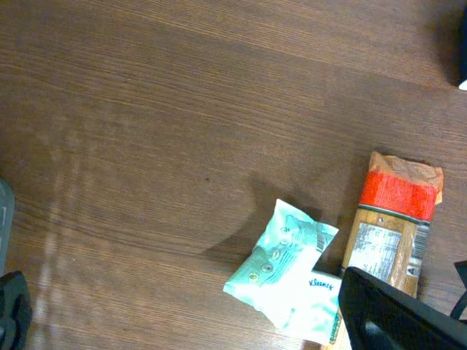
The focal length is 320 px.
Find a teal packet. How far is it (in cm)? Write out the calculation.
Position in the image: (269, 281)
Edge pixels: (257, 309), (313, 219)
Size in the image = sqrt((313 - 257)^2 + (309 - 219)^2) = 106 px
Actual size: about 11.7 cm
Depth = focal length * actual size / size in the image = 320 * 11.7 / 106 = 35.3 cm
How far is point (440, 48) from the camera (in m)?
0.406
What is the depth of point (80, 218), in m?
0.368
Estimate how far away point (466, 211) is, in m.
0.395
